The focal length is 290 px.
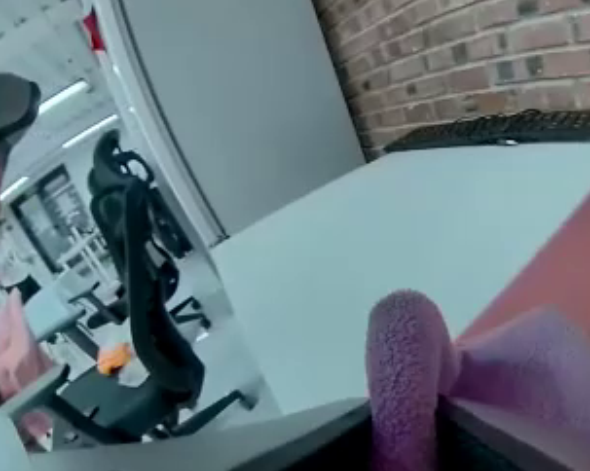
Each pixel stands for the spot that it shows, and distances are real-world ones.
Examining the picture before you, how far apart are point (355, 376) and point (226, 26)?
0.84 meters

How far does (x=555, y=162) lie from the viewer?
0.852ft

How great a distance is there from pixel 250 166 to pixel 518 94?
660 mm

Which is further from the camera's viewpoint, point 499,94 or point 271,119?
point 271,119

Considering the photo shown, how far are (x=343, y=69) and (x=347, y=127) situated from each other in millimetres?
207

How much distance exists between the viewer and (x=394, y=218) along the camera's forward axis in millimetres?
322

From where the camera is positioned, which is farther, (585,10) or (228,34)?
(228,34)

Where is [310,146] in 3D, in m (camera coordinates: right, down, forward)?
(0.037, -0.255, 0.859)

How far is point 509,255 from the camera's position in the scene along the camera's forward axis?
17.7cm

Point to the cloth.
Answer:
(567, 374)

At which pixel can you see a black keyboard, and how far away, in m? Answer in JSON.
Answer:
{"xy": [497, 127], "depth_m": 0.400}

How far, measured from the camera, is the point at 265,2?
2.364 feet

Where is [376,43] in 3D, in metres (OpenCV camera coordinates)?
(0.186, -0.530, 0.716)

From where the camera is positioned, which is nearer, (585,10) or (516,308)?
(516,308)

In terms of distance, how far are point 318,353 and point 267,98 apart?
2.428 ft

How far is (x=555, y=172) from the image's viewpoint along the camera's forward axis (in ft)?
0.79

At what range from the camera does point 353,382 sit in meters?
0.16

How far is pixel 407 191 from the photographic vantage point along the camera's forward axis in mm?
379

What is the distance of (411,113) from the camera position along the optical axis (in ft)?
2.40
